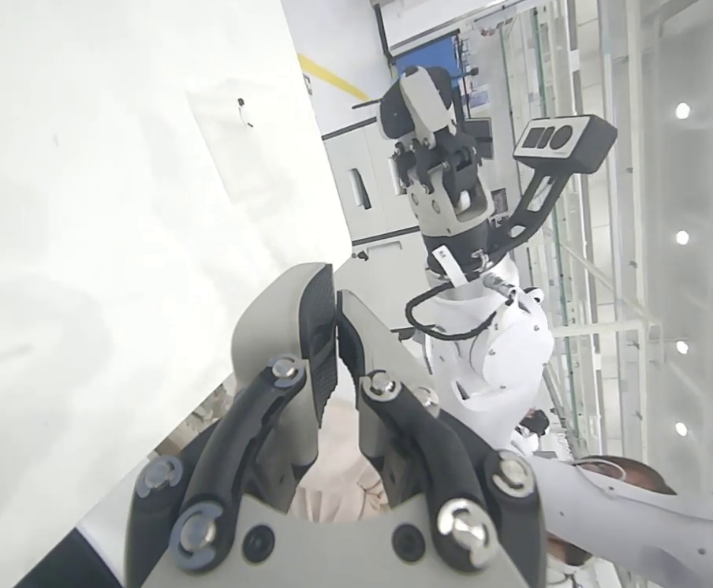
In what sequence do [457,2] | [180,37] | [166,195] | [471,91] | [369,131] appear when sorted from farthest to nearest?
1. [471,91]
2. [457,2]
3. [369,131]
4. [180,37]
5. [166,195]

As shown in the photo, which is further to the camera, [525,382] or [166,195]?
[525,382]

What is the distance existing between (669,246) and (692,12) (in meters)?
2.112

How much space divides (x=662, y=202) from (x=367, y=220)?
164.37 inches

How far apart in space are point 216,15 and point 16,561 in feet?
1.428

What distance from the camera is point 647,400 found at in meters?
4.718

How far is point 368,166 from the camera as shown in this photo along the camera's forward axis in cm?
112.6

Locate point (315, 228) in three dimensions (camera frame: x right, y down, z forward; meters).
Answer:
(-0.056, -0.088, 0.472)

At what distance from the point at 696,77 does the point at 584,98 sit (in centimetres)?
107.4

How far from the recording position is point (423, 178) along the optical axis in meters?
0.262

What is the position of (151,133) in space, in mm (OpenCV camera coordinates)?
(-146, -114, 242)

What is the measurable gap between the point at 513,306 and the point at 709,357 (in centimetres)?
478.7

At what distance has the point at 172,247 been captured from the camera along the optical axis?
0.241 m

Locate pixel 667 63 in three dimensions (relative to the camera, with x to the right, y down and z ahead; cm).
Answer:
(289.8, -216.8, 343.5)

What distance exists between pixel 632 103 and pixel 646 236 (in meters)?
1.443

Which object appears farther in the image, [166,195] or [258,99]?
[258,99]

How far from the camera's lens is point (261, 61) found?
40.5cm

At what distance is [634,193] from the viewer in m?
4.139

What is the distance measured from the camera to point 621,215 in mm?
4301

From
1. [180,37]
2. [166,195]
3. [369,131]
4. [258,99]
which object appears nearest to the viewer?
[166,195]

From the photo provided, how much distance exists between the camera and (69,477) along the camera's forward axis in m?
0.160

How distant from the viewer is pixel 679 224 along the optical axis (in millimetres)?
3730
